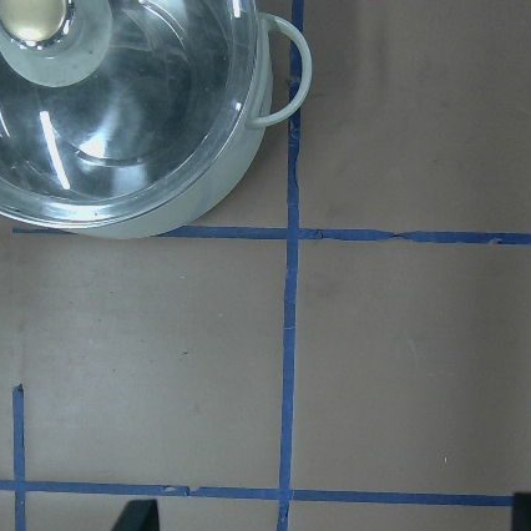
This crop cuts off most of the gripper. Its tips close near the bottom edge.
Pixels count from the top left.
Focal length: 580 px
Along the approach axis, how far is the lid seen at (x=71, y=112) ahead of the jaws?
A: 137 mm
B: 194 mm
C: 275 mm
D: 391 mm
C
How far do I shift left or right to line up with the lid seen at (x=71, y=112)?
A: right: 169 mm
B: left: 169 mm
B
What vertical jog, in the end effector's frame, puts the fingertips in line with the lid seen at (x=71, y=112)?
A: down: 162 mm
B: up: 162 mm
B
